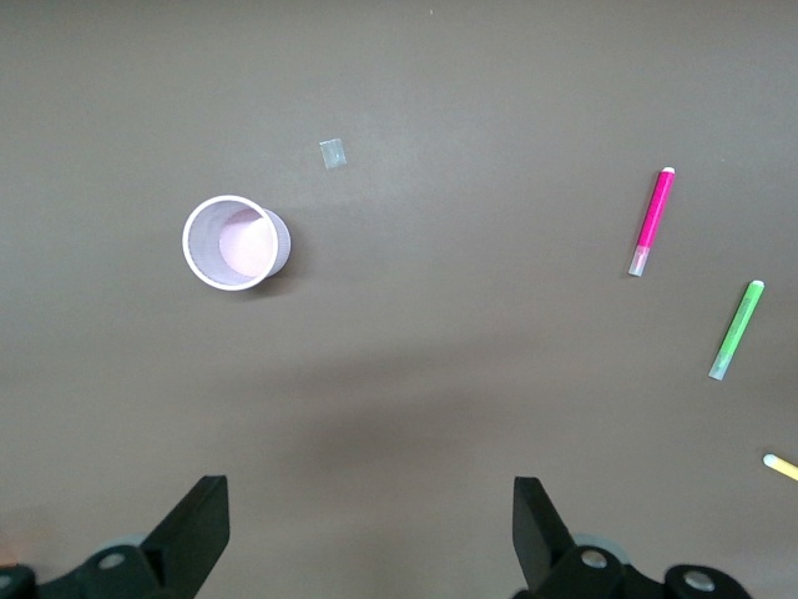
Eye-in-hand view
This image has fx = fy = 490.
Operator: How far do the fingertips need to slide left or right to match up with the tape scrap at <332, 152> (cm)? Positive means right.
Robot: -7.0
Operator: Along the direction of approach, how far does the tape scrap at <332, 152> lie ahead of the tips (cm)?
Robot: 39.7
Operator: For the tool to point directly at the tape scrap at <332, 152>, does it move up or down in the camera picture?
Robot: up
